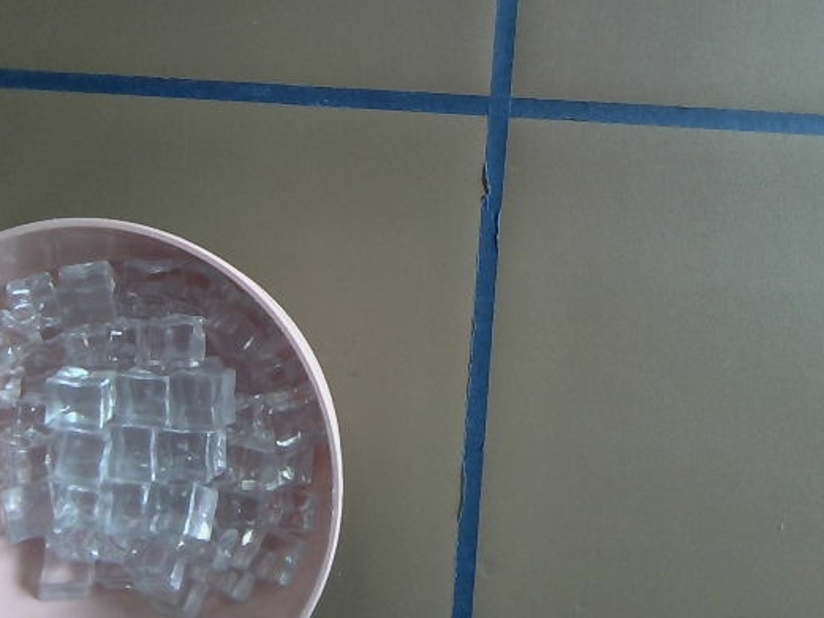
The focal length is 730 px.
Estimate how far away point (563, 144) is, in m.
0.36
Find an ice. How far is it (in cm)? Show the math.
Location: (79, 395)
Edge pixels: (46, 396), (112, 399)
Apparent span = sqrt((112 - 46)^2 + (399 - 396)^2) = 66 px
Real span: about 2.9 cm
Distance = focal length * real span / apparent span = 730 * 2.9 / 66 = 32.1 cm
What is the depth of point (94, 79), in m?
0.38
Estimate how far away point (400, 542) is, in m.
0.37
